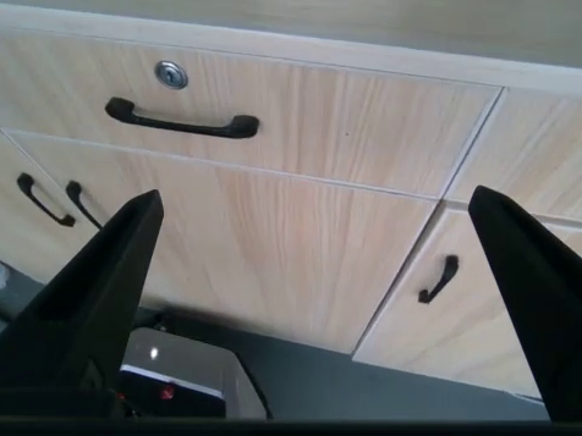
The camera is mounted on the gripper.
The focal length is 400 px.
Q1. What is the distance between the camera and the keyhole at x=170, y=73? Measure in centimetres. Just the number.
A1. 28.3

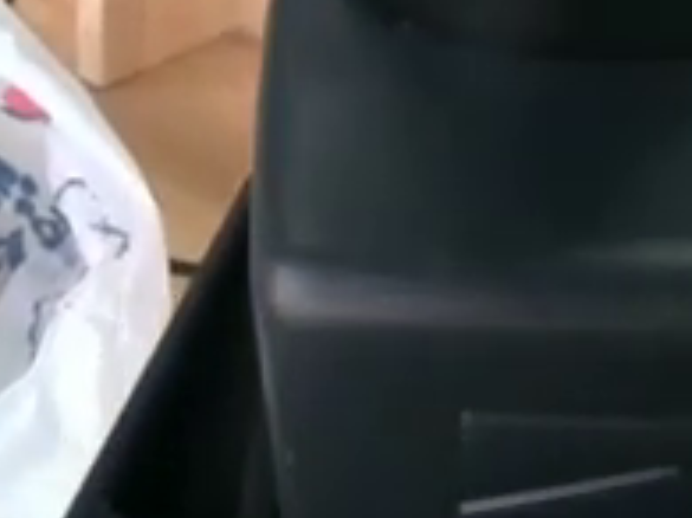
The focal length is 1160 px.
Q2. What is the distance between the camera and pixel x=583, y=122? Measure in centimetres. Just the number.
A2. 6.2

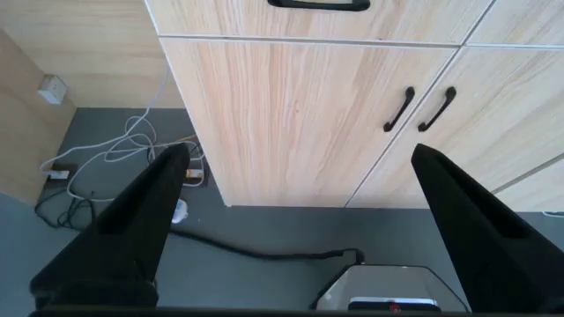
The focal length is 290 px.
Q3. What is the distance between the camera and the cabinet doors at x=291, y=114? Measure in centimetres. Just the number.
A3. 55.8

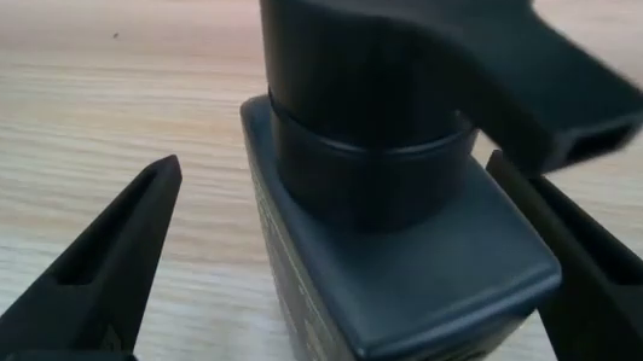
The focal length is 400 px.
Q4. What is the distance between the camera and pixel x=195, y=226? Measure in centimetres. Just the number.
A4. 19.4

